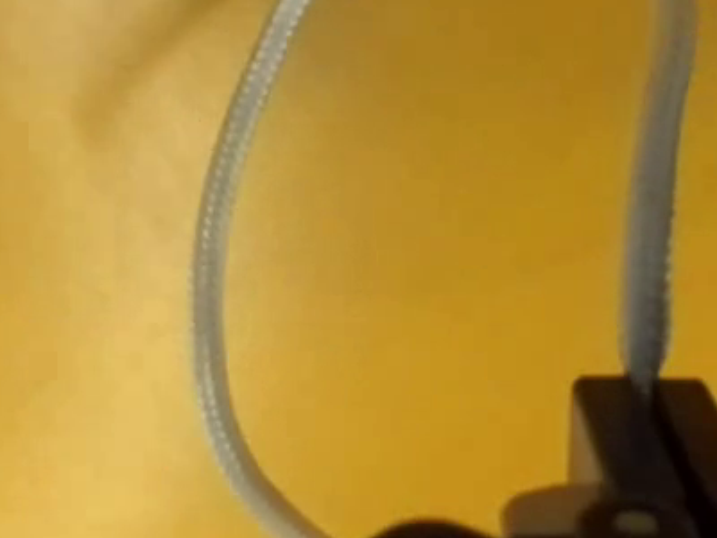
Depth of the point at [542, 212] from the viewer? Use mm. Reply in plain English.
The distance between the lens and the point at [542, 212] is 313 millimetres.
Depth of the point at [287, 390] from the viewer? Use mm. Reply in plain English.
The distance between the lens and the point at [287, 390] is 318 millimetres.
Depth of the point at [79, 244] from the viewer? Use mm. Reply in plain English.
The distance between the lens and the point at [79, 244] is 281 millimetres.
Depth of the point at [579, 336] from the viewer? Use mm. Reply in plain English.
The distance between the lens and the point at [579, 336] is 337 millimetres.
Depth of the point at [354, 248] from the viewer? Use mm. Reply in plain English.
The distance between the lens and the point at [354, 248] is 302 millimetres.
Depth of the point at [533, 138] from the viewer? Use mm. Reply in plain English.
The distance between the lens and the point at [533, 138] is 302 millimetres.
